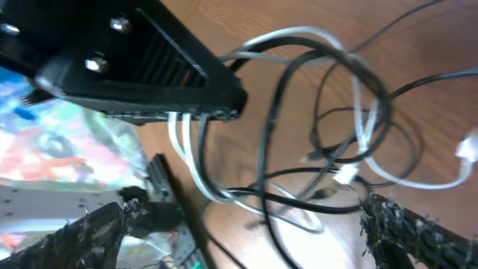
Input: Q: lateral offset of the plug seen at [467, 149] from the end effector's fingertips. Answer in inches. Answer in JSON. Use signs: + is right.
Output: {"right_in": 11.2}
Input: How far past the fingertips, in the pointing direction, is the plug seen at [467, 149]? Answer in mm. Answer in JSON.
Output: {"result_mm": 193}
